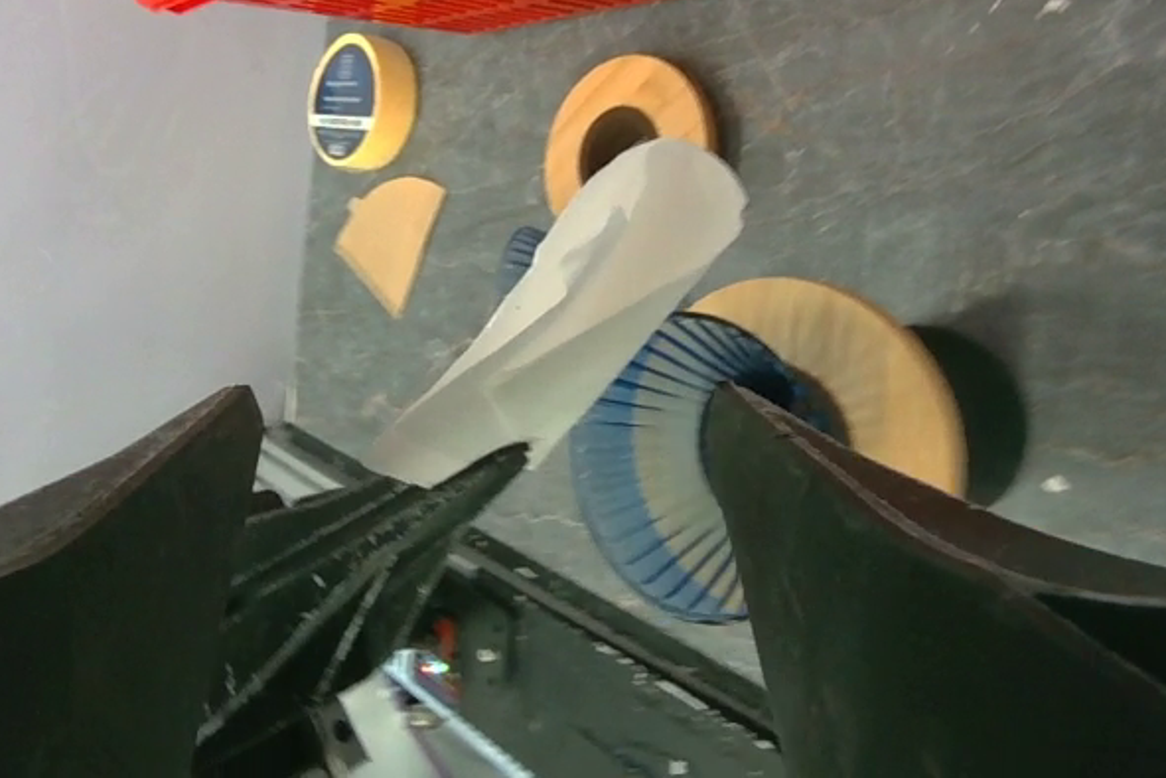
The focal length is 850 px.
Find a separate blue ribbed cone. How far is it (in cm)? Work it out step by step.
Pixel: (634, 443)
Opposite edges: (633, 585), (736, 326)
Span in pixels = sqrt((736 - 633)^2 + (585 - 326)^2) = 279 px
True span: about 9.3 cm
Depth = focal length * true span / span in pixels = 850 * 9.3 / 279 = 28.3 cm
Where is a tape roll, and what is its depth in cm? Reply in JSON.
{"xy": [360, 101], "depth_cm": 68.1}
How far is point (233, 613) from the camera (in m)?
0.179
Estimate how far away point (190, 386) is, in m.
0.833
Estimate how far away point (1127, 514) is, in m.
0.339
